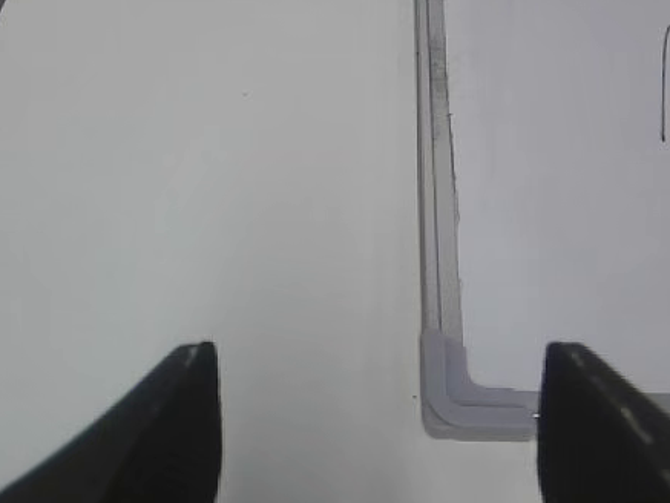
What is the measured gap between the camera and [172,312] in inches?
15.58

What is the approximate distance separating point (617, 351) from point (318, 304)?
5.81 inches

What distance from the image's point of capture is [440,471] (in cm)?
34.1

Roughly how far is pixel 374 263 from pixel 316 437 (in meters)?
0.097

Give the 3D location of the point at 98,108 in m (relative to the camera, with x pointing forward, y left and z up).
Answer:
(0.484, 0.151, 0.092)

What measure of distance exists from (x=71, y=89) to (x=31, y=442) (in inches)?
9.32

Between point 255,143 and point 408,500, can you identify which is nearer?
point 408,500

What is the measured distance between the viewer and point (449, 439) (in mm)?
349

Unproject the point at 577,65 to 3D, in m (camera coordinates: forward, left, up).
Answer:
(0.471, -0.154, 0.118)

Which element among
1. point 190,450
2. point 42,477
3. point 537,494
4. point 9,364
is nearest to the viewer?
point 42,477

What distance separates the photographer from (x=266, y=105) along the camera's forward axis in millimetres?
475

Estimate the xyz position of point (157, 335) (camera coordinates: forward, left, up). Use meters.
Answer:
(0.389, 0.090, -0.042)

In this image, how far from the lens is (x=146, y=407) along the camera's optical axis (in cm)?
9.7

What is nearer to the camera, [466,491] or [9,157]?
[466,491]

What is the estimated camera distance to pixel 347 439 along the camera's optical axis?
35.2 centimetres

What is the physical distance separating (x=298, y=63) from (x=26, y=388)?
10.07 inches

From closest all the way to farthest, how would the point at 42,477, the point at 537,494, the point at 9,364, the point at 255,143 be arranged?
the point at 42,477, the point at 537,494, the point at 9,364, the point at 255,143

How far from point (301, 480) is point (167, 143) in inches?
8.77

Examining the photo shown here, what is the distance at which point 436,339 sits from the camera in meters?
0.372

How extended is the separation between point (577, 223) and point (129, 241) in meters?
0.246

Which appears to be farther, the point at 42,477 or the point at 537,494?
the point at 537,494

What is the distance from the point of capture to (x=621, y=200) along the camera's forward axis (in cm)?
41.1

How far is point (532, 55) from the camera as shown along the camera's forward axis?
479 millimetres
